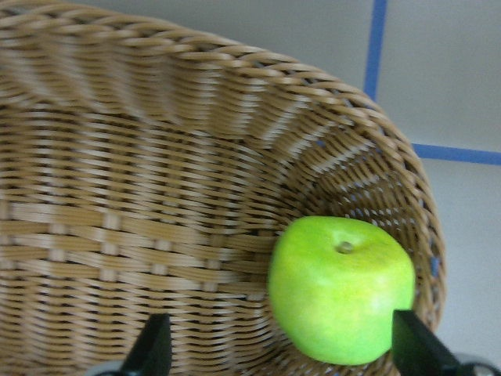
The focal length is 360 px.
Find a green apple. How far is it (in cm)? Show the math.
Location: (338, 262)
Edges: (269, 276), (411, 304)
Size in pixels = sqrt((411 - 269)**2 + (304 - 276)**2) = 145 px
Physical size ~ 7.9 cm
Depth = focal length * physical size / size in pixels = 360 * 7.9 / 145 = 19.6 cm
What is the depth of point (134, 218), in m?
0.229
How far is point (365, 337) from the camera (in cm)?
19.1
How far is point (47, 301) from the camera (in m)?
0.228
